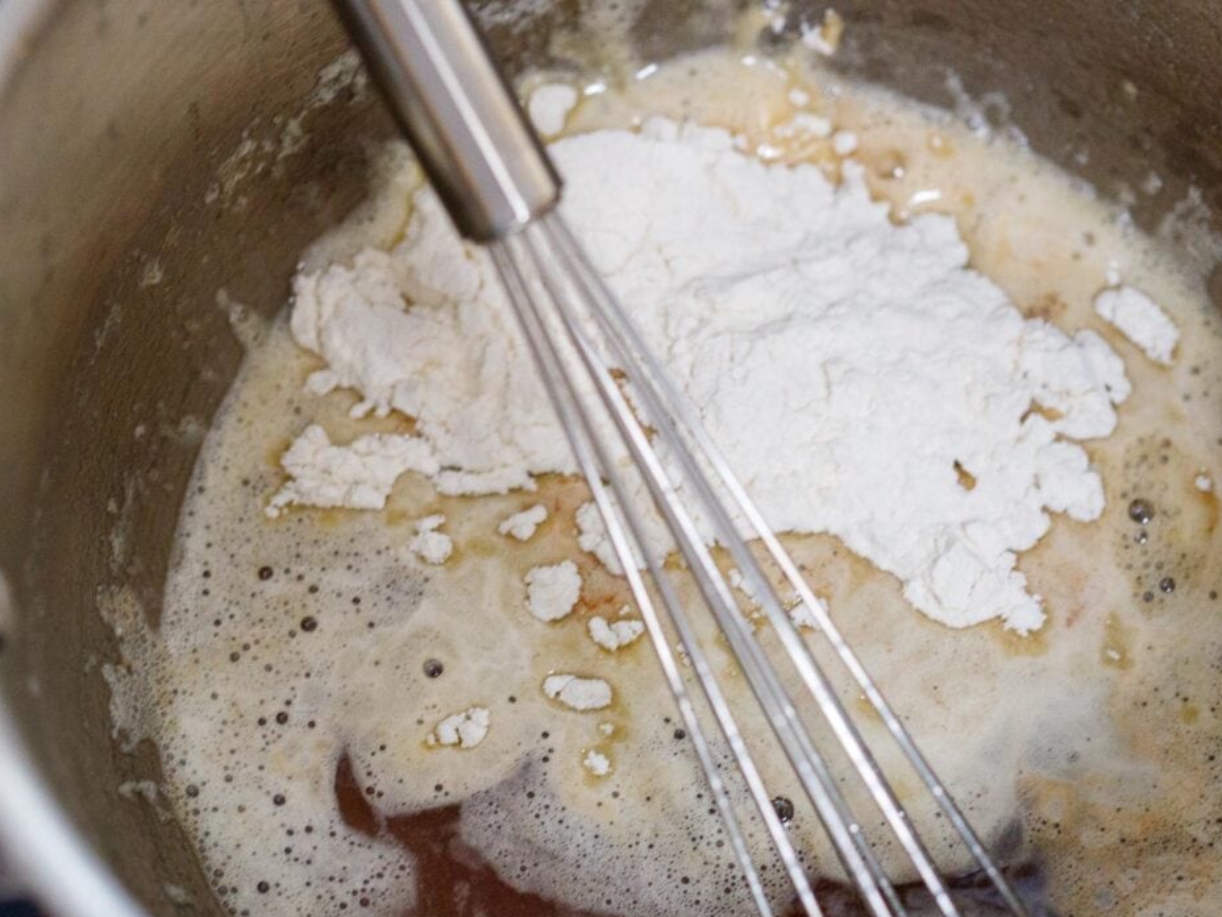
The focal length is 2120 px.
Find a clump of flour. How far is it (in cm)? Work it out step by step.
Position in the image: (760, 359)
Endpoints: (299, 290), (1114, 422)
Size in pixels = sqrt((1114 - 299)^2 + (422 - 290)^2) = 826 px
Physical size ≈ 11.0 cm
Depth = focal length * physical size / size in pixels = 2120 * 11.0 / 826 = 28.2 cm
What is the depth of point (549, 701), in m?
0.271
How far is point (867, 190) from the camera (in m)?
0.300
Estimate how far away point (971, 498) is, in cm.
27.7
